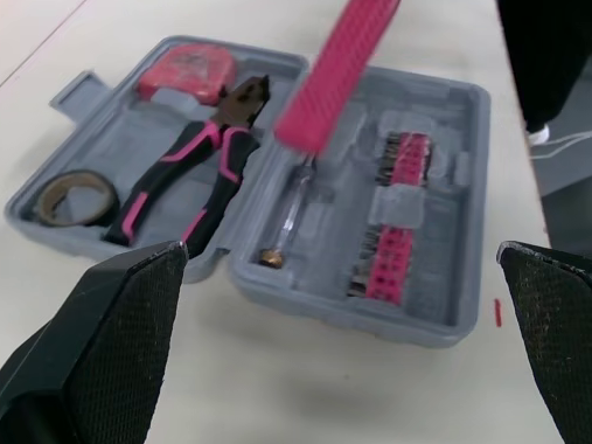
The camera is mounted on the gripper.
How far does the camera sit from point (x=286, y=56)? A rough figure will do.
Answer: Roughly 0.34 meters
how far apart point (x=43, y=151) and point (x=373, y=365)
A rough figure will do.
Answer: Roughly 0.24 meters
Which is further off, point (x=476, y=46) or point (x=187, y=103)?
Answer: Point (x=476, y=46)
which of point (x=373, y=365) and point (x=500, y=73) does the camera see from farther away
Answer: Point (x=500, y=73)
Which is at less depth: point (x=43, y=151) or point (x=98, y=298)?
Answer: Point (x=98, y=298)
